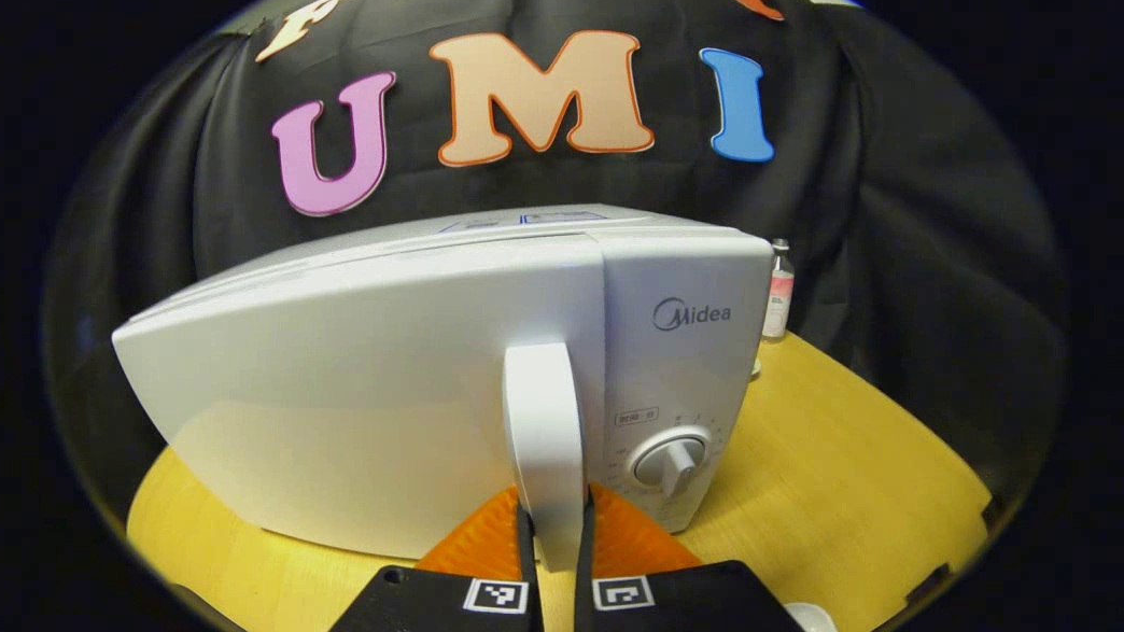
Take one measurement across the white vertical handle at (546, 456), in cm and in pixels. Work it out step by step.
Real size ≈ 2.1 cm
Edge pixels: (512, 461), (583, 452)
Size in pixels = √((583 - 512)² + (461 - 452)²) = 72 px
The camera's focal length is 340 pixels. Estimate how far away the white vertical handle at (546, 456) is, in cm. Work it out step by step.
Distance = focal length · real size / size in pixels = 340 · 2.1 / 72 = 9.9 cm
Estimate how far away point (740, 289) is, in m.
0.111
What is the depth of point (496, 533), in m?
0.095
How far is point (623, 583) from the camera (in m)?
0.065
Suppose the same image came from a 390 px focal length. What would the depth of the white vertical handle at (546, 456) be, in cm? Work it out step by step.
Distance = focal length · real size / size in pixels = 390 · 2.1 / 72 = 11.4 cm
